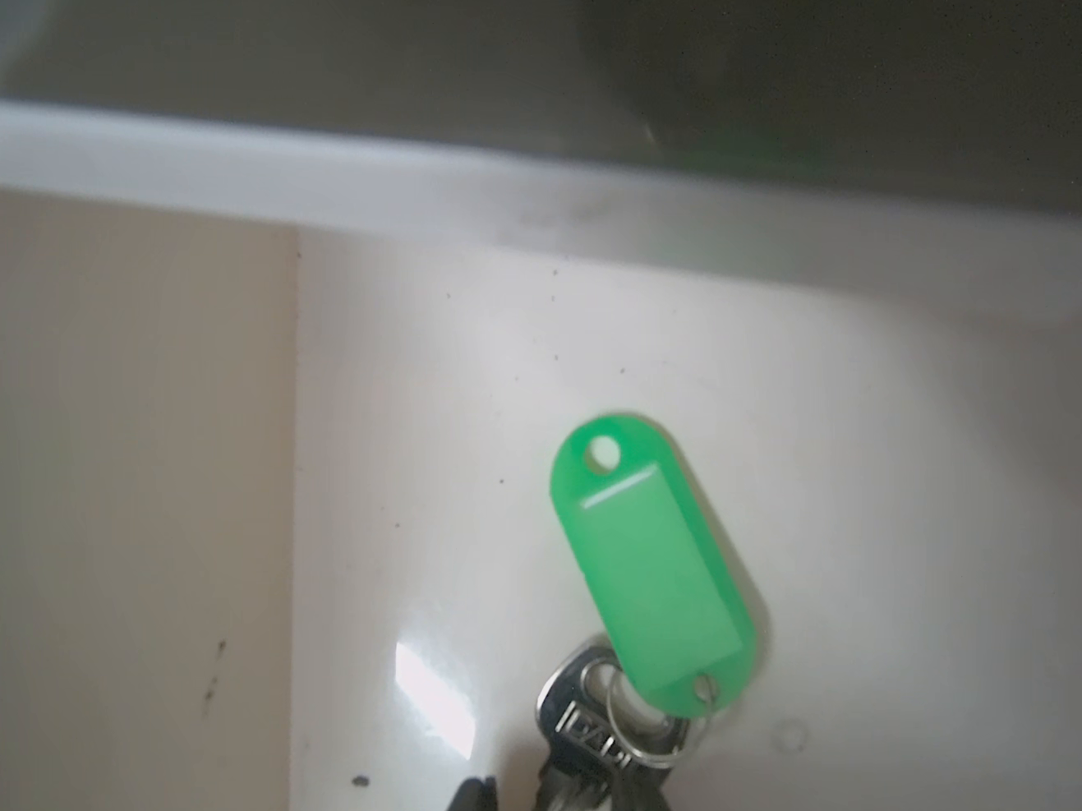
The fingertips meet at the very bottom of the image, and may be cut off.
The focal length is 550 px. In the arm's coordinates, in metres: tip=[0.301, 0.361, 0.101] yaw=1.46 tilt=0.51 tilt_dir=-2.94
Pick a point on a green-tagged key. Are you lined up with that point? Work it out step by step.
Green-tagged key: at (630, 515)
Where the gripper would land: (530, 759)
Error right in the picture ≈ 0.018 m
Error up in the picture ≈ 0.044 m
Picture right, in the arm's axes = (cos(yaw), sin(yaw)) = (cos(1.46), sin(1.46)) = (0.111, 0.994)
Picture up, in the arm's axes = (-sin(yaw), cos(yaw)) = (-0.994, 0.111)
Move = error right · picture right + error up · picture up = 0.018 · (0.111, 0.994) + 0.044 · (-0.994, 0.111) = (-0.042, 0.023) m
Target = tip + move = (0.301, 0.361) + (-0.042, 0.023) = (0.259, 0.384) m
Distance to move = √((-0.042)² + 0.023²) = 0.048 m
Lined up (within 0.02 m)? 0.048 ≥ 0.02, so no
